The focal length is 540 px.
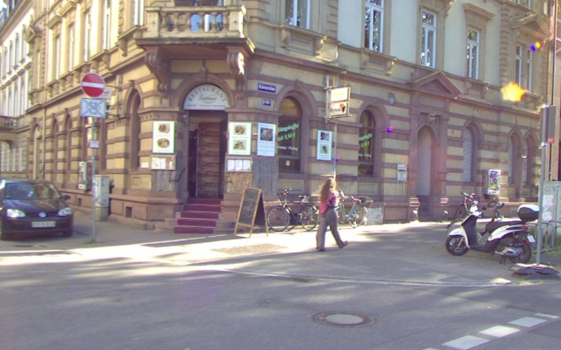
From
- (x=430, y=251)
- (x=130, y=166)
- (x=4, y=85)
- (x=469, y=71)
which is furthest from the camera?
(x=4, y=85)

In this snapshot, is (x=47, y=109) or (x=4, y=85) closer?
(x=47, y=109)

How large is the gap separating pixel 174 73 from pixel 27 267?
7.88m

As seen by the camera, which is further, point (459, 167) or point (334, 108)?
point (459, 167)

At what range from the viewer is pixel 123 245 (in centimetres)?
1206

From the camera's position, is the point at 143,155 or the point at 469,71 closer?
the point at 143,155

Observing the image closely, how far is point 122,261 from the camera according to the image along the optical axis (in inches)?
381

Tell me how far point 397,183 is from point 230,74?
7.62 m

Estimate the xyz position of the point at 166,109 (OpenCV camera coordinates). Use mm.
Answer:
(-3254, -1787, 15270)

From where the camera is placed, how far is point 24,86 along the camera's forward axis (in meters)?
32.4

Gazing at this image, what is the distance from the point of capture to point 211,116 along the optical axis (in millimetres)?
17276

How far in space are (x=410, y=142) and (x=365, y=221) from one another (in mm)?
3633

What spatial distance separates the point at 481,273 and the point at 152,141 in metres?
9.70

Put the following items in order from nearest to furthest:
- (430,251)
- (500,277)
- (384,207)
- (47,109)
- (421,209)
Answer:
1. (500,277)
2. (430,251)
3. (384,207)
4. (421,209)
5. (47,109)

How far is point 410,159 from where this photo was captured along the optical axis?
64.5 feet

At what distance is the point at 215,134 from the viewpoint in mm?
17343

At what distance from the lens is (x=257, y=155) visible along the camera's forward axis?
15.0 meters

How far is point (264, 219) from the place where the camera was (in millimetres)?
14412

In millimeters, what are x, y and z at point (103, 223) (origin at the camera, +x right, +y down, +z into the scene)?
(-5434, 1436, 16355)

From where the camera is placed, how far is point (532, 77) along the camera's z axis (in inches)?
1017

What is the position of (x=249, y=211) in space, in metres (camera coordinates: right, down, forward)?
(-0.83, 0.93, 14.22)

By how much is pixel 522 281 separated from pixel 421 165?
1312 cm

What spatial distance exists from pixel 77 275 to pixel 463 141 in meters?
17.6
